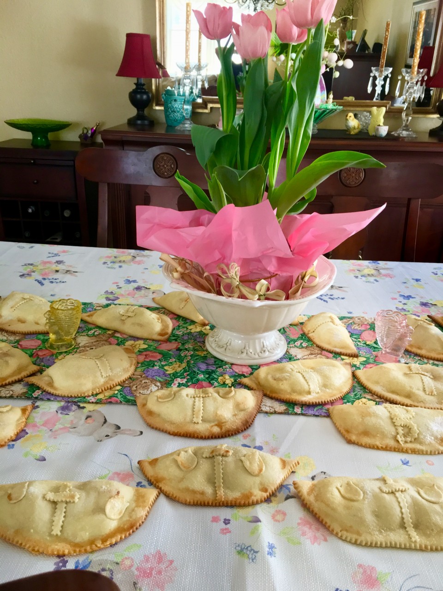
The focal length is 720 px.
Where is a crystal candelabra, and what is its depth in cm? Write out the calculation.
Position in the image: (410, 98)
Endpoints: (403, 137), (417, 69)
Size in the image = √((417 − 403)² + (137 − 69)²) = 69 px
Actual size ≈ 26.4 cm
Distance = focal length × actual size / size in the image = 720 × 26.4 / 69 = 275.5 cm
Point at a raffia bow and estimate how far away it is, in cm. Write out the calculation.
Position in the image: (241, 289)
Endpoints: (217, 270), (284, 299)
Size in the image = √((284 − 217)² + (299 − 270)²) = 73 px
Actual size ≈ 12.6 cm
Distance = focal length × actual size / size in the image = 720 × 12.6 / 73 = 124.3 cm
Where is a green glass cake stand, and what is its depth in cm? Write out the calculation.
Position in the image: (38, 129)
Endpoints: (4, 122), (68, 126)
Size in the image = √((68 − 4)² + (126 − 122)²) = 64 px
Actual size ≈ 25.7 cm
Distance = focal length × actual size / size in the image = 720 × 25.7 / 64 = 289.1 cm
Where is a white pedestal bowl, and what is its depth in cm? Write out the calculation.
Position in the image: (250, 319)
Endpoints: (208, 334), (329, 286)
Size in the image = √((329 − 208)² + (334 − 286)²) = 130 px
Actual size ≈ 23.8 cm
Distance = focal length × actual size / size in the image = 720 × 23.8 / 130 = 131.8 cm
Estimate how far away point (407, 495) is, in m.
1.088
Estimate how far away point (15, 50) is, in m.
2.994
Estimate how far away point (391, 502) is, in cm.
108.1
